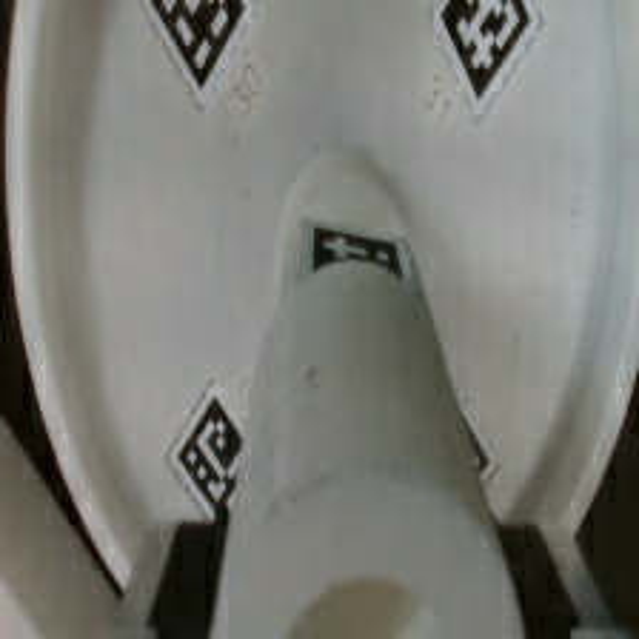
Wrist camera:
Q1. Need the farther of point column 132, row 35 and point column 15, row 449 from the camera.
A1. point column 15, row 449

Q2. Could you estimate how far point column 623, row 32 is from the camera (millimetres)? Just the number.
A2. 135

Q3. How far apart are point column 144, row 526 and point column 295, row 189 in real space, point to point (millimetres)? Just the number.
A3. 94

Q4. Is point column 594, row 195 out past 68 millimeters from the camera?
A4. Yep.

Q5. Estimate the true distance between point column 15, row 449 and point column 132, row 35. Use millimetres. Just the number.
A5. 94

